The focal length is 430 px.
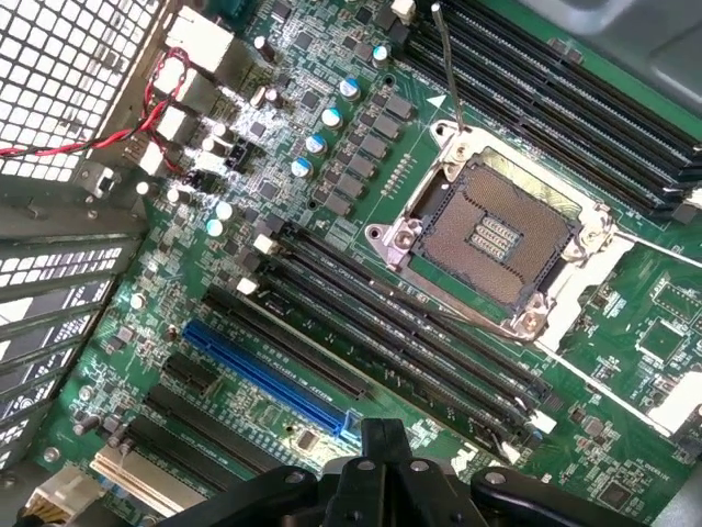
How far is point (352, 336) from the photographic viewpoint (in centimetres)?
21.0

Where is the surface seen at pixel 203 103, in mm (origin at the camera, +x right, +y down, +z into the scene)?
(-67, -75, 196)

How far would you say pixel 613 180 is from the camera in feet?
0.617

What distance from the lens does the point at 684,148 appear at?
7.31 inches

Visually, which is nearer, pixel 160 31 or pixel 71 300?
pixel 160 31

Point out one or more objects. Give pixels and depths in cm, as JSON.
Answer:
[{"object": "bare processor socket", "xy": [498, 236], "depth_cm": 20.1}]

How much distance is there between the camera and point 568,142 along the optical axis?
194 mm

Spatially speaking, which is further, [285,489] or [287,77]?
[287,77]

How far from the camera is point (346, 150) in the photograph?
20.3 cm

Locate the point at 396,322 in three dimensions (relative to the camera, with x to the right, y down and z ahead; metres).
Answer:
(0.022, 0.025, 0.205)

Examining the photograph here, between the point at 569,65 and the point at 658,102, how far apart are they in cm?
4.2

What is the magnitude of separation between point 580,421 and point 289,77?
21.6 cm

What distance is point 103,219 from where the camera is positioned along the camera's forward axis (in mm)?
194

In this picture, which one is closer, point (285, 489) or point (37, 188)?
point (285, 489)

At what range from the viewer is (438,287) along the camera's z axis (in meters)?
0.206

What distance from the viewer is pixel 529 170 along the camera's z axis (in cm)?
19.7

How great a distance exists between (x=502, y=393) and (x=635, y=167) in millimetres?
118

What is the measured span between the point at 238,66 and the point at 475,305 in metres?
0.155
